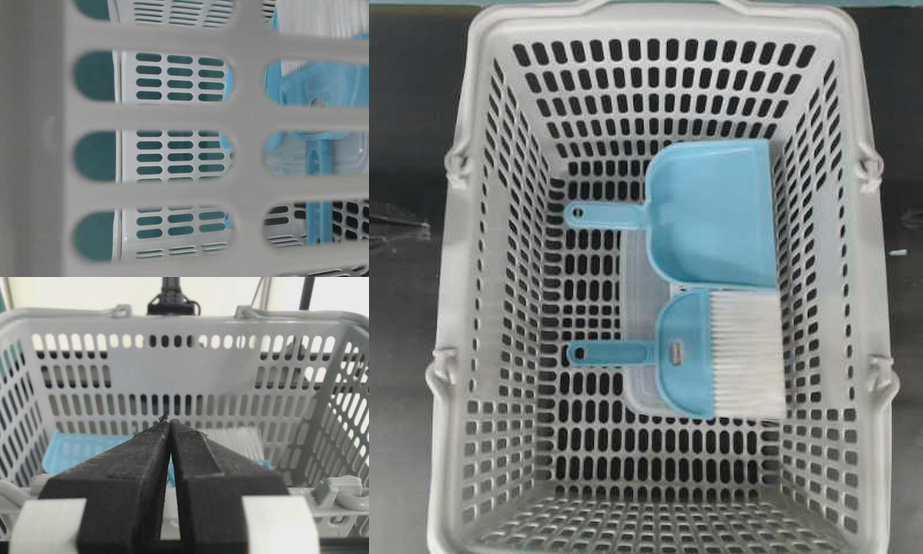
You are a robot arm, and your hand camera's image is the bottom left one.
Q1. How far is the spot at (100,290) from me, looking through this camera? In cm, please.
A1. It's about 101.8 cm away.

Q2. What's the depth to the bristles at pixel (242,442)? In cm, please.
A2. 50.9 cm from the camera.

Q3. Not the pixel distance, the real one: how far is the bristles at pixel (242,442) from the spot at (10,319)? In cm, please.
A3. My estimate is 33.4 cm.

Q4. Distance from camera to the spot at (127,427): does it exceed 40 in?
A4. no

